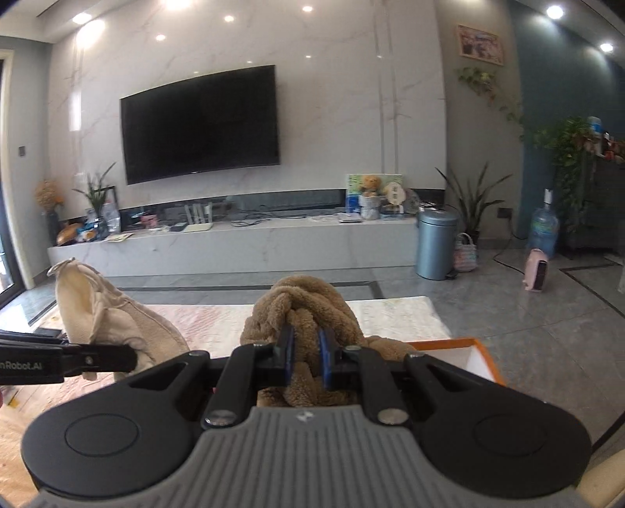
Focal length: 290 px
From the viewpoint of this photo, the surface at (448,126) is 1.78 metres away.
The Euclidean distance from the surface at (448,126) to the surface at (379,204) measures 0.81 metres.
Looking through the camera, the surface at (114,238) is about 1.90 metres away.
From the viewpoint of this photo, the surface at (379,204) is 1.89 metres away.
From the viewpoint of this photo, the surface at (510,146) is 1.77 metres away.
